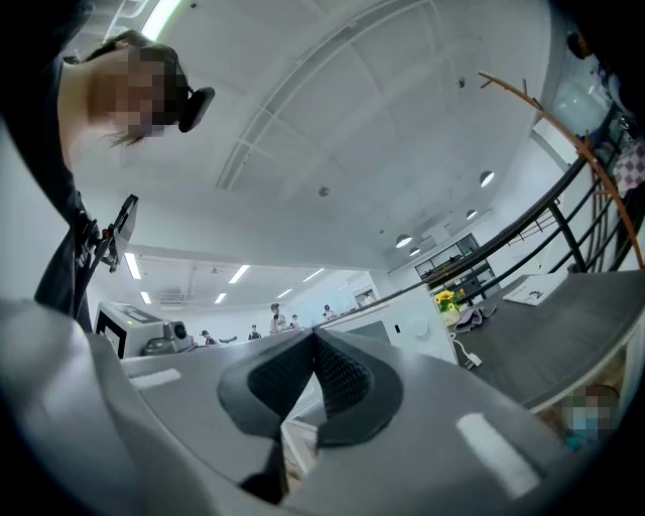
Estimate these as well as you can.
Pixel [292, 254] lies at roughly 2.8 m from the camera.
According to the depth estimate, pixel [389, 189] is 3.7 m from the camera.
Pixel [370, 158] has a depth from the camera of 2.8 m.
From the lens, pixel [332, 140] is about 2.3 m away.
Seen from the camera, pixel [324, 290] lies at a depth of 6.2 m.
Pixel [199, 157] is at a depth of 1.6 m.
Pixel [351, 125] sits 2.1 m from the camera.
